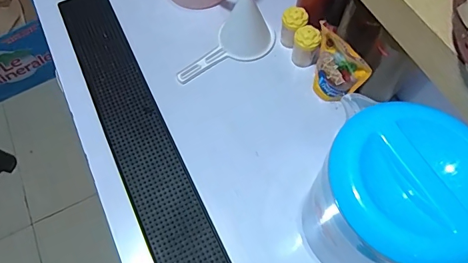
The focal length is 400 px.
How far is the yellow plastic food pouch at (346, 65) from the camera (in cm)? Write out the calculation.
Edges: (325, 21), (325, 101)
Physical size ~ 12.6 cm
Size in pixels = 101 - 21 = 80 px
Depth = focal length * physical size / size in pixels = 400 * 12.6 / 80 = 63.0 cm
